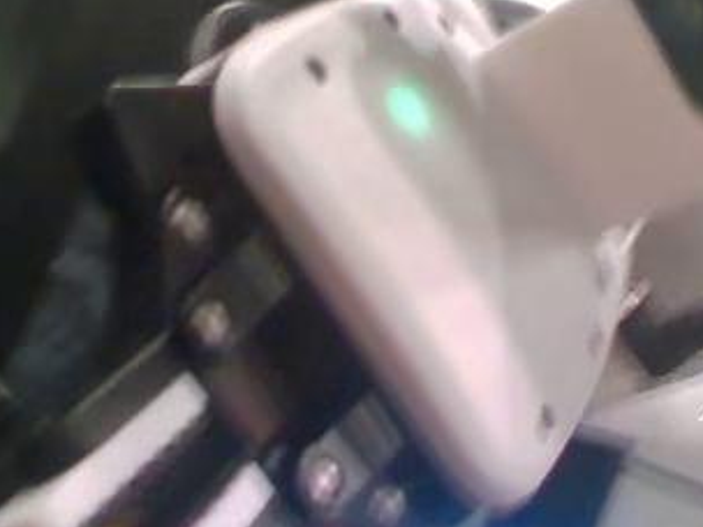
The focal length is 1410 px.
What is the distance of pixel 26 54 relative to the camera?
7.876ft

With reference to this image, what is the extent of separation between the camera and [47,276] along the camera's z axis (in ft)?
8.120

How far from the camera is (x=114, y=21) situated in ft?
7.848

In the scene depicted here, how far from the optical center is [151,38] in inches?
94.71
